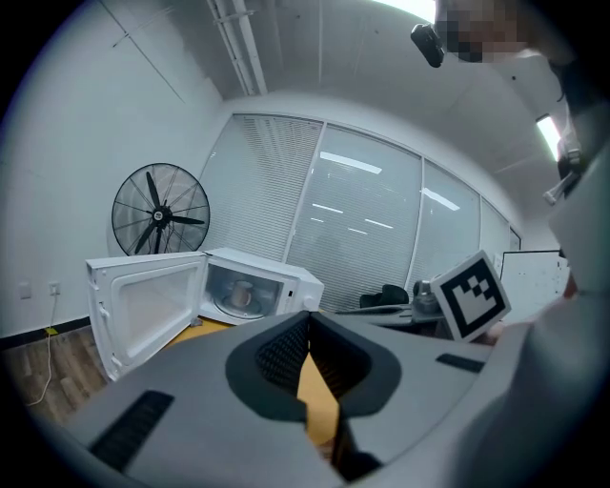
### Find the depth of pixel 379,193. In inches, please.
45.9 inches, roughly.

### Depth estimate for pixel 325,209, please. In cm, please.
It's 116.0 centimetres away.

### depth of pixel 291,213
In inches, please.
It's about 46.1 inches away.

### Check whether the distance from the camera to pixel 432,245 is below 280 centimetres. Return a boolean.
true

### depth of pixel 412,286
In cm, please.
Its depth is about 111.4 centimetres.

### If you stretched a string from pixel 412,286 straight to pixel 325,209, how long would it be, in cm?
Looks like 105.4 centimetres.

